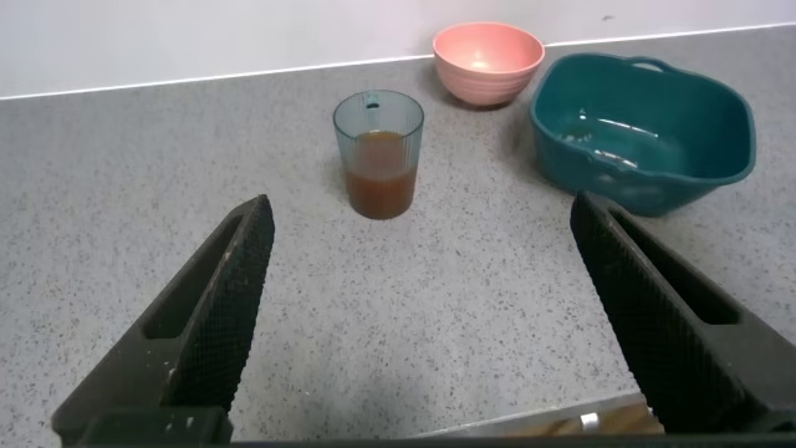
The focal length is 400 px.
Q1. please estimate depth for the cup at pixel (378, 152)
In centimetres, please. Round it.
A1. 36 cm

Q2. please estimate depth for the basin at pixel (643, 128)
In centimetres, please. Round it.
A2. 51 cm

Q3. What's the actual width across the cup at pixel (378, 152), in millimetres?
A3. 75 mm

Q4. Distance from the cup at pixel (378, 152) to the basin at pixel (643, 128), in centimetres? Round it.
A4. 37 cm

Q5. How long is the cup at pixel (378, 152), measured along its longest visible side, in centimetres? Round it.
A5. 13 cm

